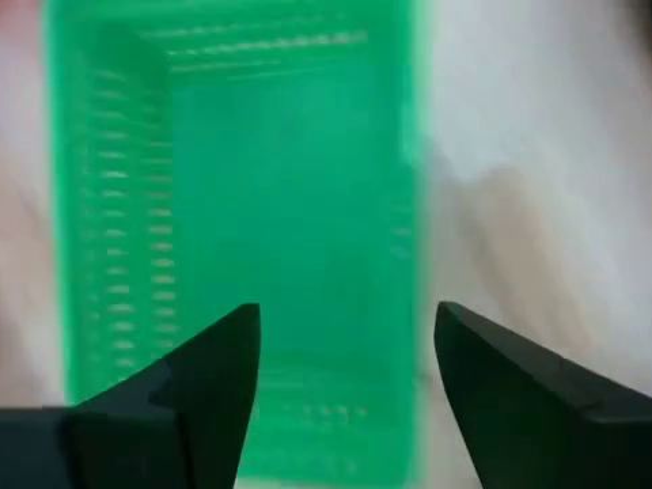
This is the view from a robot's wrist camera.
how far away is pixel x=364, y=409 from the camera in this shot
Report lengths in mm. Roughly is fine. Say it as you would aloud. two hundred six millimetres
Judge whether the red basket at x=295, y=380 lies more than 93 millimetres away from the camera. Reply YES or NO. no red basket visible
